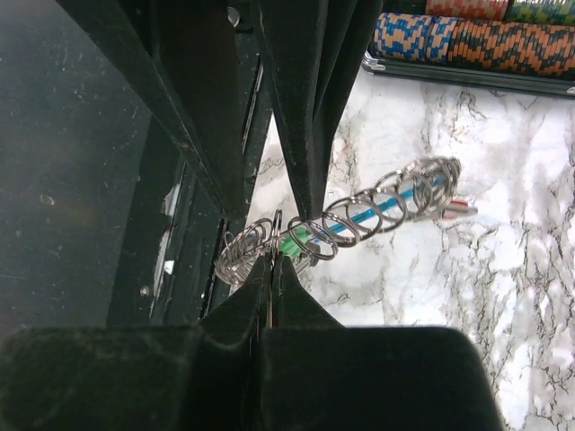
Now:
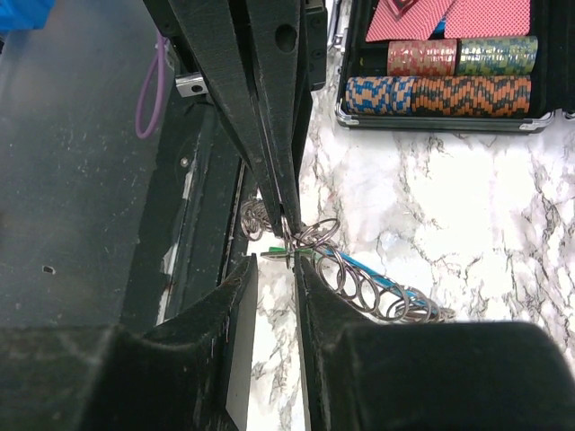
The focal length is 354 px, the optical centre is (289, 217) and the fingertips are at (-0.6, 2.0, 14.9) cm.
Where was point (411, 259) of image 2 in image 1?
[422, 223]
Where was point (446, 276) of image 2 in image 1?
[457, 244]
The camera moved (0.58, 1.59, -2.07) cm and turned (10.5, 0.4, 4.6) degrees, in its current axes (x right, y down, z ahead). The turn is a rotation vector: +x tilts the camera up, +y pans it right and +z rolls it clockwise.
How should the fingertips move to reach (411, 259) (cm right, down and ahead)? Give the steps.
Match in image 1: (422, 223)
Lens distortion: small
With the camera's turn undone = (422, 223) rotated by (-10.5, -0.4, -4.6) degrees = (424, 278)
Disparity in y = 278 - 259 = 19 px
Pixels from centre = 278 - 217 = 61 px
Depth = (focal length · move down - pixels from centre · move ahead) / disparity = (354 · 1.59 - 61 · (-2.07)) / 19 = (562.86 - (-126.27)) / 19 = 689.13 / 19 = 36.3 cm
Right of the camera = (x - centre x) · depth / focal length = (411 - 289) · 36.3 / 354 = 12.5 cm
Down from the camera = (y - centre y) · depth / focal length = (259 - 217) · 36.3 / 354 = 4.3 cm
Offset = (right, down, depth) - fingertips = (12.5, 4.3, 36.3) - (-0.6, 2.0, 14.9) = (13.1, 2.3, 21.4) cm
Between the fingers? no
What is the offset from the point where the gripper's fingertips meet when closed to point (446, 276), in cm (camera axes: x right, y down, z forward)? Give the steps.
Match in image 1: (457, 244)
Lens distortion: small
With the camera's turn undone = (457, 244) rotated by (-10.5, -0.4, -4.6) degrees = (463, 297)
Disparity in y = 297 - 276 = 21 px
Pixels from centre = 297 - 217 = 80 px
Depth = (focal length · move down - pixels from centre · move ahead) / disparity = (354 · 1.59 - 80 · (-2.07)) / 21 = (562.86 - (-165.6)) / 21 = 728.46 / 21 = 34.7 cm
Right of the camera = (x - centre x) · depth / focal length = (446 - 289) · 34.7 / 354 = 15.4 cm
Down from the camera = (y - centre y) · depth / focal length = (276 - 217) · 34.7 / 354 = 5.8 cm
Offset = (right, down, depth) - fingertips = (15.4, 5.8, 34.7) - (-0.6, 2.0, 14.9) = (16.0, 3.8, 19.8) cm
Between the fingers? no
